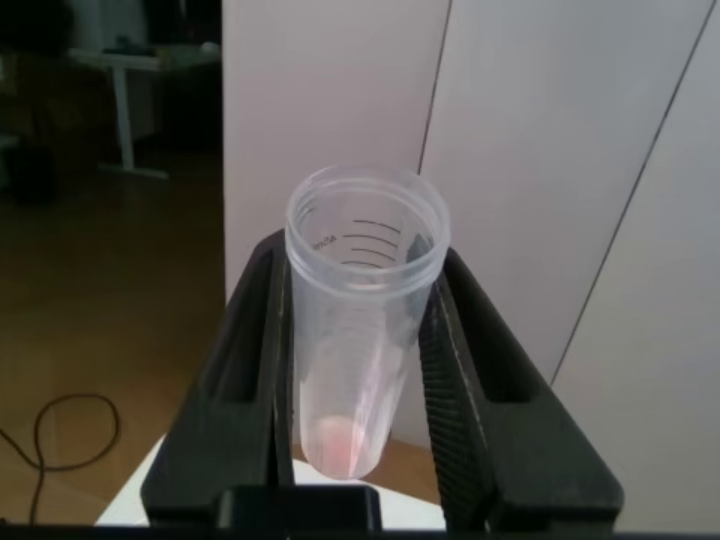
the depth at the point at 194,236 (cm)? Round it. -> 242 centimetres.
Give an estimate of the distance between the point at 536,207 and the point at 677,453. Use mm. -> 528 millimetres.
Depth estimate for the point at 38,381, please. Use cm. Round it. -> 147 centimetres.
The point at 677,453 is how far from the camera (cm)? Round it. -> 97 centimetres.
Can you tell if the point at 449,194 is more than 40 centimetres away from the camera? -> Yep.
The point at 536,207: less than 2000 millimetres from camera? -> Yep.
